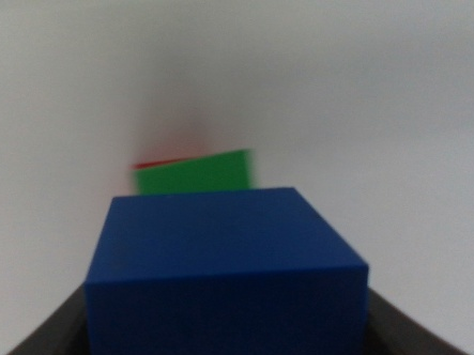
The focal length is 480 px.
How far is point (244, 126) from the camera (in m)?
0.302
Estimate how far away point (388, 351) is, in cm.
8.0
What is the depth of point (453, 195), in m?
0.323
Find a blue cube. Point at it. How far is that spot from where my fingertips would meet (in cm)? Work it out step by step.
Where the fingertips would meet: at (212, 318), depth ≈ 11.9 cm
Blue cube: at (226, 281), depth ≈ 9.3 cm
Ahead = object depth − fingertip depth = 9.3 − 11.9 = -2.6 cm
Right of the fingertips ≈ 0.2 cm
Down from the fingertips ≈ -1.4 cm
Total distance = √(ahead² + right² + down²) = √((-2.6)² + 0.2² + (-1.4)²) = 3.0 cm
